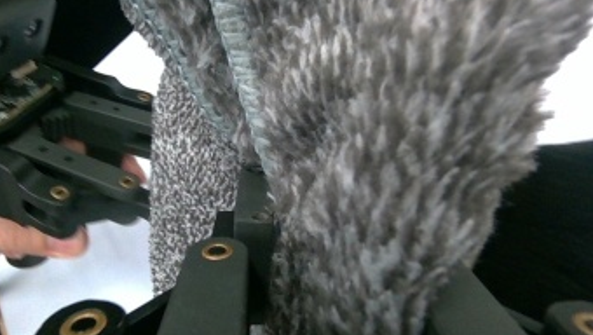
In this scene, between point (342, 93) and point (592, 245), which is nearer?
point (342, 93)

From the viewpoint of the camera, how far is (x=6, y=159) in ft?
0.407

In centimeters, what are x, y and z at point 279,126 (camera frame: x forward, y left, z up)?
(7.6, 0.3, 0.8)

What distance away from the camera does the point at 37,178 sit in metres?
0.128

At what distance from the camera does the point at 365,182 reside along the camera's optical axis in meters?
0.063

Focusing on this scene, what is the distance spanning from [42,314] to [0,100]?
0.218m

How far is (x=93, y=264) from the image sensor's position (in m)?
0.283

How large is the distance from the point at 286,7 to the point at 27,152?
0.114 m

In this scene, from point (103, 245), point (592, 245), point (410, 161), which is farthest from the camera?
point (103, 245)

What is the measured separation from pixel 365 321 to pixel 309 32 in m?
0.053

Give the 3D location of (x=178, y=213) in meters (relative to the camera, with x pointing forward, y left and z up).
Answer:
(0.129, 0.041, -0.016)

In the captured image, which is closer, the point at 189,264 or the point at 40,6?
the point at 189,264

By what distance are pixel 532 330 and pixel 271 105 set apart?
0.062 metres

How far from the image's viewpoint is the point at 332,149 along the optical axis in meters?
0.069

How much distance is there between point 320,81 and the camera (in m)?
0.069

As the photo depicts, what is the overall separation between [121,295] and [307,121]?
0.252 metres

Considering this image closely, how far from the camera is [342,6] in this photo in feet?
0.214

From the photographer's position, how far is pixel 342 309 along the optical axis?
6.8 centimetres

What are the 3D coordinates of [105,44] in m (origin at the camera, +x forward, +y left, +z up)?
(0.385, 0.201, 0.130)

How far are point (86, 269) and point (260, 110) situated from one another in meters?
0.273

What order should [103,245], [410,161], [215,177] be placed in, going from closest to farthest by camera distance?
1. [410,161]
2. [215,177]
3. [103,245]

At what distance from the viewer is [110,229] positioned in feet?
0.955

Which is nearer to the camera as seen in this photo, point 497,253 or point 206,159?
point 206,159
